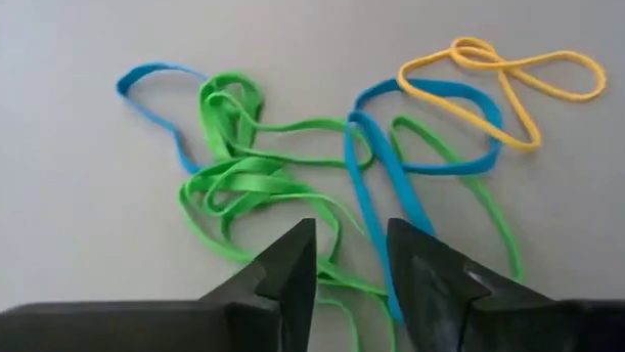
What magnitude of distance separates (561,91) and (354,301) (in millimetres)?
132

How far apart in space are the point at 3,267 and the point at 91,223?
3.7 cm

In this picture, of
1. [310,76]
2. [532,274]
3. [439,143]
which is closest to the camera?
[532,274]

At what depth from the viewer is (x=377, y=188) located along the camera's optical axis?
0.138 metres

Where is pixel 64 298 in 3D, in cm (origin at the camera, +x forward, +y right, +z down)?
(13.2, -9.8, 4.8)

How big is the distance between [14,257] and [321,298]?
12.9 cm

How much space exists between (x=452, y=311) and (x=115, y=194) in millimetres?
143

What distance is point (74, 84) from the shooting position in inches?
6.76

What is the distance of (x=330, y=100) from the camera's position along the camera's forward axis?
0.156 m

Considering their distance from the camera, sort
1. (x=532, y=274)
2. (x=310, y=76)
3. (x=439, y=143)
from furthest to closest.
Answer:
(x=310, y=76)
(x=439, y=143)
(x=532, y=274)

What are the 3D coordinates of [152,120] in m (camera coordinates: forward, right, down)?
(0.158, -0.076, -0.026)

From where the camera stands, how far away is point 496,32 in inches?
6.46

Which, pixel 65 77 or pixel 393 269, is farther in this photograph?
pixel 65 77

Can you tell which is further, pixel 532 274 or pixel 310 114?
pixel 310 114

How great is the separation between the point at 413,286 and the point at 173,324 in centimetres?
6.3

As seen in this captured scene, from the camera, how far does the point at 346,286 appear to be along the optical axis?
0.125 m

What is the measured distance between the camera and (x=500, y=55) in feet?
0.521

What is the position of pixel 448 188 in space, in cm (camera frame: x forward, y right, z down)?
(13.6, 5.7, 0.5)

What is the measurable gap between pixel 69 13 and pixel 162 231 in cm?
14.9

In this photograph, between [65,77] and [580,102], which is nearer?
[580,102]

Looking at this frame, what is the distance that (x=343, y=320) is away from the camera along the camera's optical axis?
12.1 centimetres

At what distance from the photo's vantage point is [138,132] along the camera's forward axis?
15.8cm

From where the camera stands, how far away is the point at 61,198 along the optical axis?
14.8cm
